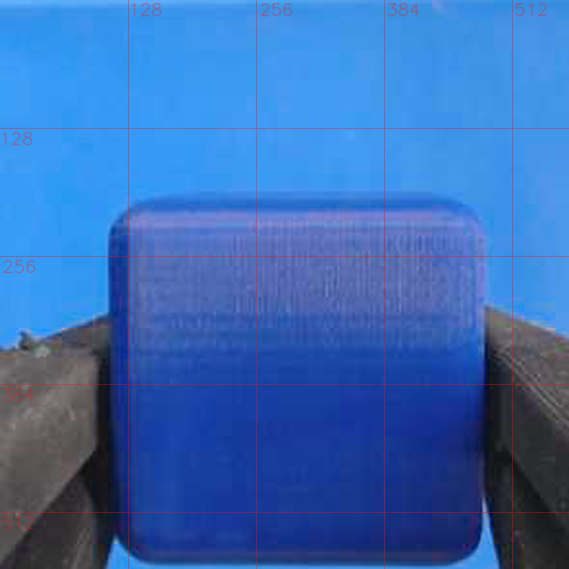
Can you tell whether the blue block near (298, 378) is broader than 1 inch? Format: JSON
{"value": true}
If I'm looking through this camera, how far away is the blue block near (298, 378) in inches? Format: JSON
{"value_in": 5.4}
